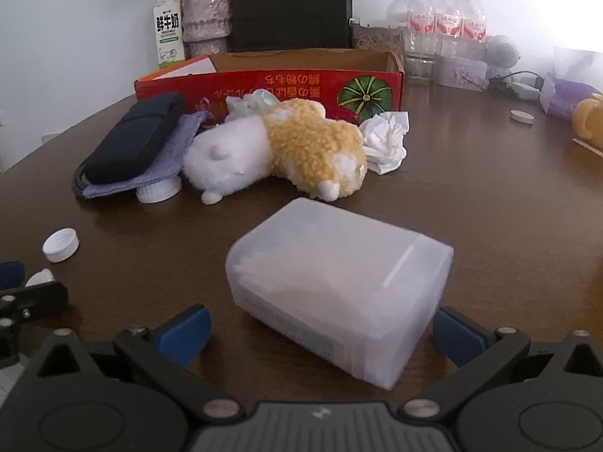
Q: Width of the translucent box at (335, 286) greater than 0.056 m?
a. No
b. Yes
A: b
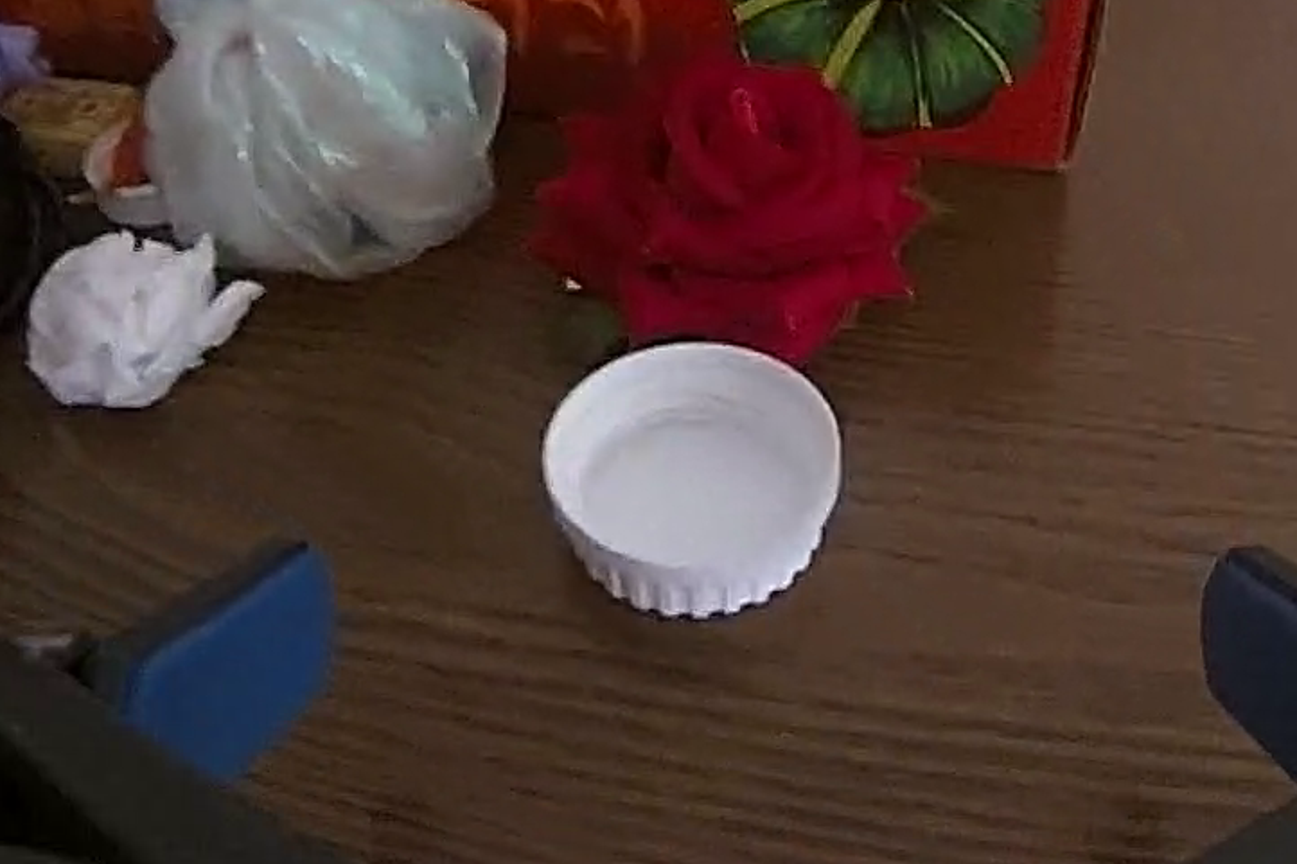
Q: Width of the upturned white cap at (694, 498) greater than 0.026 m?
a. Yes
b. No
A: a
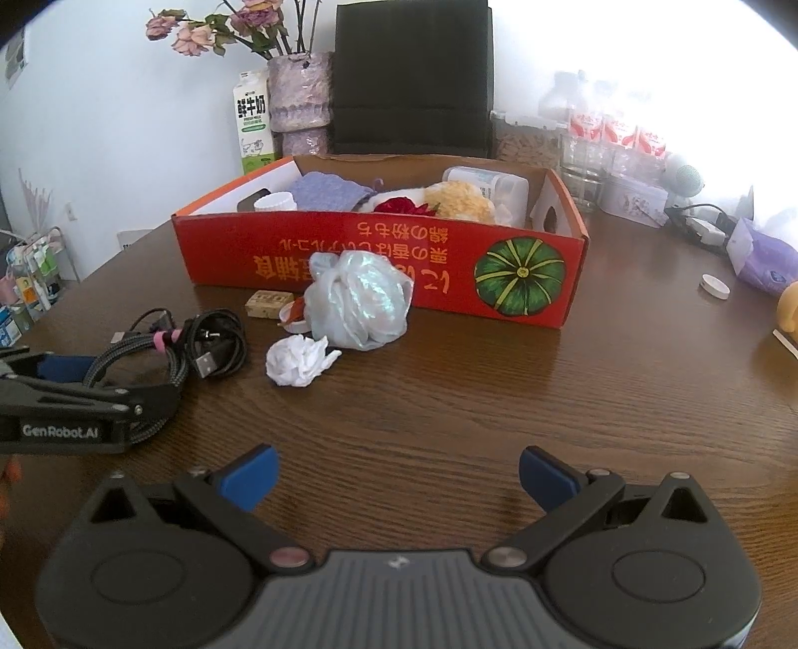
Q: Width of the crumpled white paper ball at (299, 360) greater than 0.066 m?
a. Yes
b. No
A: b
